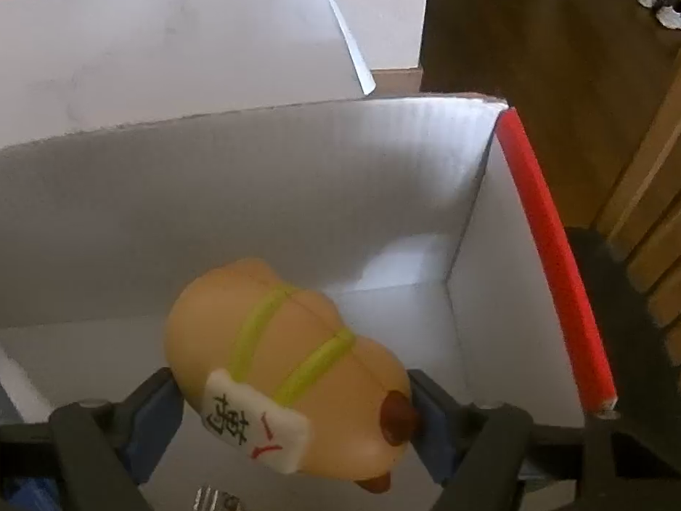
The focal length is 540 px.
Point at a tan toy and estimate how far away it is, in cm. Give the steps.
Pixel: (274, 374)
Edge pixels: (247, 456), (332, 303)
Apparent size = √((332 - 247)² + (456 - 303)²) = 175 px
Real size ≈ 4.1 cm
Distance = focal length × real size / apparent size = 540 × 4.1 / 175 = 12.7 cm
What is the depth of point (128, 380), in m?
0.219
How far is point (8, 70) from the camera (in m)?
0.352
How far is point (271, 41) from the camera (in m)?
0.346
